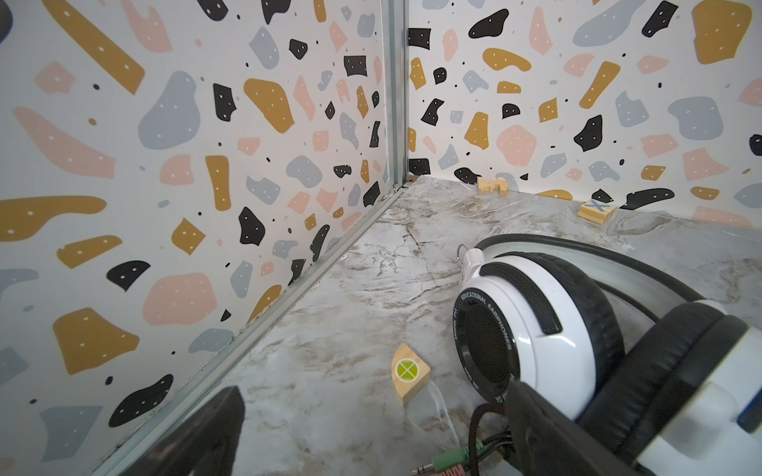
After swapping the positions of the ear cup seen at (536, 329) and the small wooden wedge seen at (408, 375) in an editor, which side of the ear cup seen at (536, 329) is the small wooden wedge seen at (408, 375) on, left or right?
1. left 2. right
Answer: 2
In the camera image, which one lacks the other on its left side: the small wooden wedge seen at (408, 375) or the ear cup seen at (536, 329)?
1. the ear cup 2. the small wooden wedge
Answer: 2
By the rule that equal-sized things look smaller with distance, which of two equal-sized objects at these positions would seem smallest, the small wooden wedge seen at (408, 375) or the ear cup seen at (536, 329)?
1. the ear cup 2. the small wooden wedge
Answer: 2
